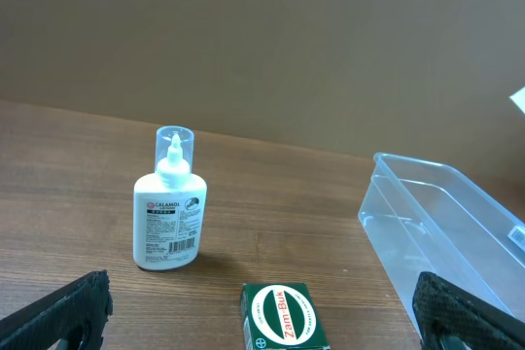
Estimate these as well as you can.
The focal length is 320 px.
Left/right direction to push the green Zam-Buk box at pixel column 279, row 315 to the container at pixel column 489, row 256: right.
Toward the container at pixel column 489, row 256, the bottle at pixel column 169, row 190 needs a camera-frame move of 35.2 cm right, 8.6 cm down and 11.8 cm forward.
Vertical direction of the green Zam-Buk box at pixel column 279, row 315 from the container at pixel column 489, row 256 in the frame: down
